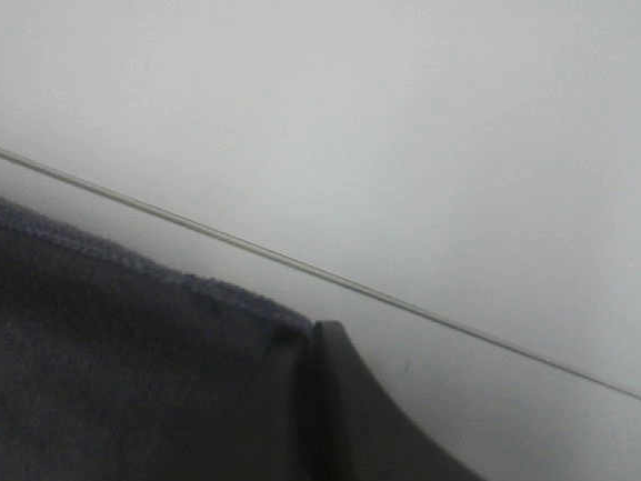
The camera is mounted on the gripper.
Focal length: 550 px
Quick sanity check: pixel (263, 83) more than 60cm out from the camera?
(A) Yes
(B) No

(B) No

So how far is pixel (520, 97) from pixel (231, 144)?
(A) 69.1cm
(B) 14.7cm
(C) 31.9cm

(B) 14.7cm

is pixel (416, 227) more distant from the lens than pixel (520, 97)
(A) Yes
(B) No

(B) No

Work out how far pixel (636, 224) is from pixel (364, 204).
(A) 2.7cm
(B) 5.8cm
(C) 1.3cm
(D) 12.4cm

(D) 12.4cm

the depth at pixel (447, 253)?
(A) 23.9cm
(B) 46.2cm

(A) 23.9cm

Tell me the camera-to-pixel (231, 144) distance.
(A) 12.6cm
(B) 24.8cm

(B) 24.8cm

